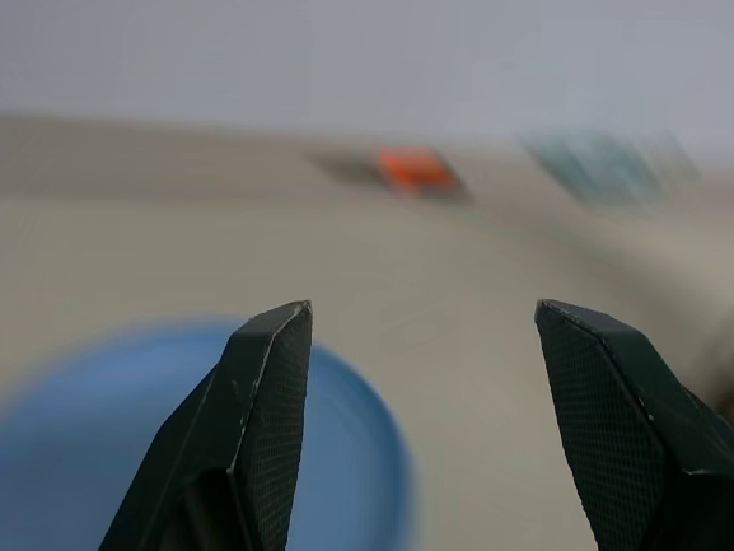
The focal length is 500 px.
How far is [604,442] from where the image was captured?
0.073 metres

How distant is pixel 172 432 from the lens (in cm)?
6.5

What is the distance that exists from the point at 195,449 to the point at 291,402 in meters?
0.024

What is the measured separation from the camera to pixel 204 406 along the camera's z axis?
0.067m

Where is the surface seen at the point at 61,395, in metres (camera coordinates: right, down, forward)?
(-0.153, 0.060, 0.253)

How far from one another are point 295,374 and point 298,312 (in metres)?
0.012

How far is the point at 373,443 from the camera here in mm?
263

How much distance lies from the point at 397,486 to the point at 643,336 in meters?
0.192

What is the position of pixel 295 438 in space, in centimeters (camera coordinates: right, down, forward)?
(-1.2, 2.8, 8.5)

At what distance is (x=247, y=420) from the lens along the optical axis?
0.211ft

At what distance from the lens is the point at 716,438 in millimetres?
60

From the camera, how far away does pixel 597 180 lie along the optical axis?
732mm

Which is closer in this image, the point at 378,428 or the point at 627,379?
the point at 627,379

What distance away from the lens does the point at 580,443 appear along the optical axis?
81 mm

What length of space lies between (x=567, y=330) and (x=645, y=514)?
0.032m

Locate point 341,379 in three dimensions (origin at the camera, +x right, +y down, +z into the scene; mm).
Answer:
(-14, 60, 291)

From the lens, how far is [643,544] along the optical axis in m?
0.063

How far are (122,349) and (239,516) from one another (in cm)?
24.8

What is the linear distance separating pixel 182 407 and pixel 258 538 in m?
0.020

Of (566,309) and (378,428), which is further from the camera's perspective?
(378,428)
